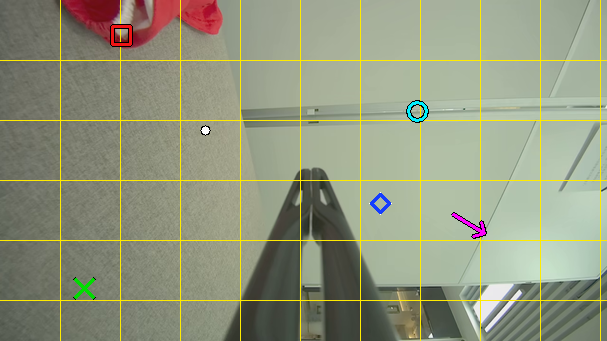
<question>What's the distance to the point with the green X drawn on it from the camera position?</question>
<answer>around 13.6 cm</answer>
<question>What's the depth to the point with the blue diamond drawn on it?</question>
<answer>around 86.6 cm</answer>
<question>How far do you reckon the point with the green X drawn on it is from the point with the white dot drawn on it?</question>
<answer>around 18.3 cm</answer>
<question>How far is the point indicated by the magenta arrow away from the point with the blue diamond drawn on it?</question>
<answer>around 46.7 cm</answer>
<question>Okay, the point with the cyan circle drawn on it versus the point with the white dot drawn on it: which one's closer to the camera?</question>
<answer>the point with the white dot drawn on it</answer>
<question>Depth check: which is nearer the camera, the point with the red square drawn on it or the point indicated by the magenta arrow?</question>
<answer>the point with the red square drawn on it</answer>
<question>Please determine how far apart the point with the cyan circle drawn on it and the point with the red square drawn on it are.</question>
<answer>around 68.1 cm</answer>
